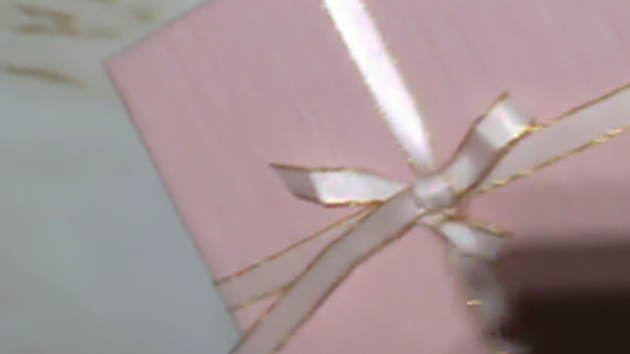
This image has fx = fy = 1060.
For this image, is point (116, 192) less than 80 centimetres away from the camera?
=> yes
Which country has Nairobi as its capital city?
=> Kenya
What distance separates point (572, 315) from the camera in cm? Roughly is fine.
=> 27 centimetres
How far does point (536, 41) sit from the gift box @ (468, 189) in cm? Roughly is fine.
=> 4 centimetres
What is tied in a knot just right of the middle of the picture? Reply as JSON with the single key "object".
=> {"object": "ribbon bow"}
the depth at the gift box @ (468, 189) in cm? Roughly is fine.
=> 27 centimetres
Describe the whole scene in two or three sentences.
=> A pink box, tied with a pale ribbon that has gold edges, rests on a light grey-white surface. The ribbon is knotted in a bow near the middle of the view. A blurry dark object covers the lower right corner, and there are some brownish-gold marks on the surface at the upper left.
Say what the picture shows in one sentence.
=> It is a close view of a pink gift box wrapped with a whitish, gold-edged ribbon on a pale surface.
